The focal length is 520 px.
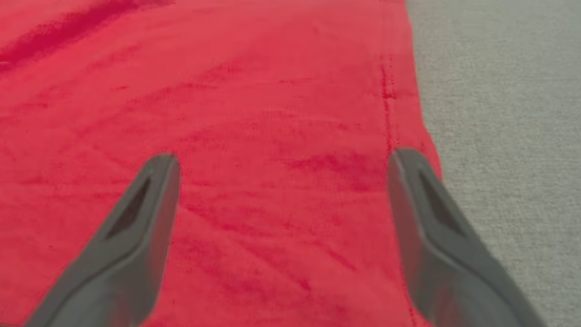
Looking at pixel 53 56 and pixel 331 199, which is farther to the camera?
pixel 53 56

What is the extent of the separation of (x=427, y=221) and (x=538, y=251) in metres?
0.14

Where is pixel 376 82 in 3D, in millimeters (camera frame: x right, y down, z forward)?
(46, -43, 274)

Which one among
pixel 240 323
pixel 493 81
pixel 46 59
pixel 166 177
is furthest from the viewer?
pixel 46 59

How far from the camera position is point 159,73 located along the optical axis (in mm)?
305

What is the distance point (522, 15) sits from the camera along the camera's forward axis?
1.168 ft

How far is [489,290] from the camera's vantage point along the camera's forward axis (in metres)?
0.08

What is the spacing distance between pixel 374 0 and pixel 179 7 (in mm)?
145

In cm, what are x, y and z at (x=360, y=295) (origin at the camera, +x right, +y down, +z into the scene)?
(2.5, 4.7, 19.1)

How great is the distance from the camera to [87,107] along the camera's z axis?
28.6cm

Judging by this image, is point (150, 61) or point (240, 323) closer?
point (240, 323)

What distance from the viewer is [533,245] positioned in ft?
0.68

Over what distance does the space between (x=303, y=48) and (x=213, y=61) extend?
0.178 feet

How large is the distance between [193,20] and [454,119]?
0.635 feet

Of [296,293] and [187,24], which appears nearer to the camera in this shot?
[296,293]

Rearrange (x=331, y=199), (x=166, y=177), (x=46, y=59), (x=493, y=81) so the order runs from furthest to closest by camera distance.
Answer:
(x=46, y=59), (x=493, y=81), (x=331, y=199), (x=166, y=177)

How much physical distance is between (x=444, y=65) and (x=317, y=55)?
7.6cm

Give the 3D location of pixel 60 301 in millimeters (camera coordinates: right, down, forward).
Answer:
(-32, 19, 72)

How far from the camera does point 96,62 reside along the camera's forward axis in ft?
1.05

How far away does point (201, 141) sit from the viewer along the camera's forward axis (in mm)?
258

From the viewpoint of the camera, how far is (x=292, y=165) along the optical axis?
243mm

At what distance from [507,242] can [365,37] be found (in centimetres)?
14.8

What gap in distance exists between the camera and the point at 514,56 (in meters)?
0.31
